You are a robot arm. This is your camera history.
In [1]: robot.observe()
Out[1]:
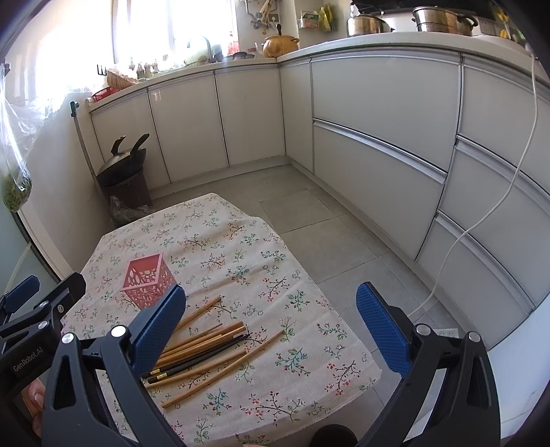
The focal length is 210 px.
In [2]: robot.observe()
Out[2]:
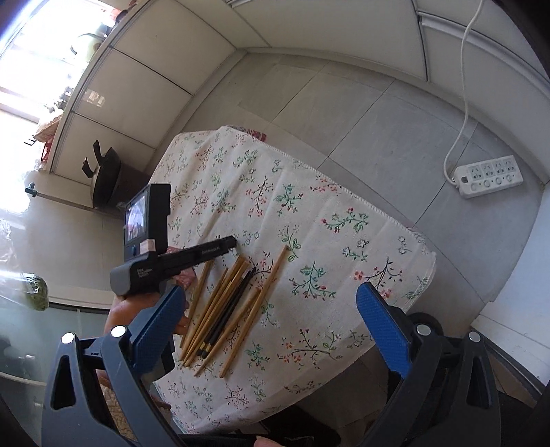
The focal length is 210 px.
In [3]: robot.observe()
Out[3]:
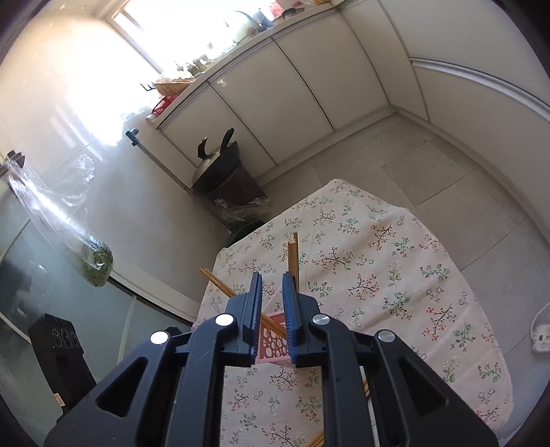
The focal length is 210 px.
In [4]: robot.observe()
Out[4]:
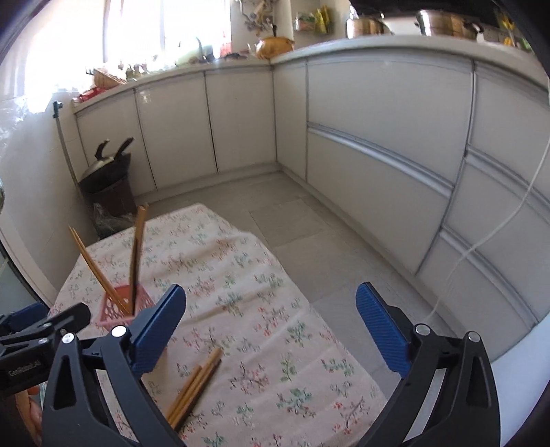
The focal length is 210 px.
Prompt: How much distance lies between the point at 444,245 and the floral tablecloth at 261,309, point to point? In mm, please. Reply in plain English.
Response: The direct distance between the point at 444,245 and the floral tablecloth at 261,309 works out to 508 mm.

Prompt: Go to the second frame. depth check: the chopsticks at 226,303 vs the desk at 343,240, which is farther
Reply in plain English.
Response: As for the chopsticks at 226,303 and the desk at 343,240, the farther away is the chopsticks.

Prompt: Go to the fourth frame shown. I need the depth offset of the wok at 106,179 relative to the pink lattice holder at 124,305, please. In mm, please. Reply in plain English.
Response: From the camera, the wok at 106,179 is more distant than the pink lattice holder at 124,305 by 497 mm.

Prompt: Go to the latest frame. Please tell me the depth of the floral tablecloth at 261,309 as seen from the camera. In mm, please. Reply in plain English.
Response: In camera coordinates, the floral tablecloth at 261,309 has a depth of 339 mm.

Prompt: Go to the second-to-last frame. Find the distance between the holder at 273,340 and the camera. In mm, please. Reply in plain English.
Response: The holder at 273,340 appears at a camera distance of 285 mm.

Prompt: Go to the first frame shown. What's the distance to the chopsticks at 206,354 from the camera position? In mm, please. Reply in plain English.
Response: The depth of the chopsticks at 206,354 is 284 mm.

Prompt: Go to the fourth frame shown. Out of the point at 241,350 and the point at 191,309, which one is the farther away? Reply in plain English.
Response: Of the point at 241,350 and the point at 191,309, the one farther from the camera is the point at 191,309.

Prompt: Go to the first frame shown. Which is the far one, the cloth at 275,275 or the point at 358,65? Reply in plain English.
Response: Depth comparison of the cloth at 275,275 and the point at 358,65: the farther is the point at 358,65.

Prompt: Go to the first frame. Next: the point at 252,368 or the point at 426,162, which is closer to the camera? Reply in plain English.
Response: Comparing the point at 252,368 with the point at 426,162, the nearer to the camera is the point at 252,368.

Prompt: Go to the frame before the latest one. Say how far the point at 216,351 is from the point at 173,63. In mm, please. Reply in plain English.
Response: The distance of the point at 216,351 from the point at 173,63 is about 1897 mm.

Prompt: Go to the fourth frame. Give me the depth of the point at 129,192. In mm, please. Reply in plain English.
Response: The point at 129,192 is at a depth of 946 mm.

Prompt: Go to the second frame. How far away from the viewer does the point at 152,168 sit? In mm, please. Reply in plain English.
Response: The camera is separated from the point at 152,168 by 1204 mm.

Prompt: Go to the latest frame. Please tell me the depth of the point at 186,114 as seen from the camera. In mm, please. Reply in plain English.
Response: Relative to the camera, the point at 186,114 sits at a depth of 999 mm.

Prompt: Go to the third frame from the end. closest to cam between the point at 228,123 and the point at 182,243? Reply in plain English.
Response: The point at 228,123 and the point at 182,243 differ in depth, and the closer of them is the point at 182,243.

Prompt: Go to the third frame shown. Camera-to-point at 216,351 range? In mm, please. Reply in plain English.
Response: Relative to the camera, the point at 216,351 sits at a depth of 63 mm.

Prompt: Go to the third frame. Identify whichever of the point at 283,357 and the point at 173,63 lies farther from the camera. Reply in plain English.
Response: Looking at the point at 283,357 and the point at 173,63, the one further back is the point at 173,63.

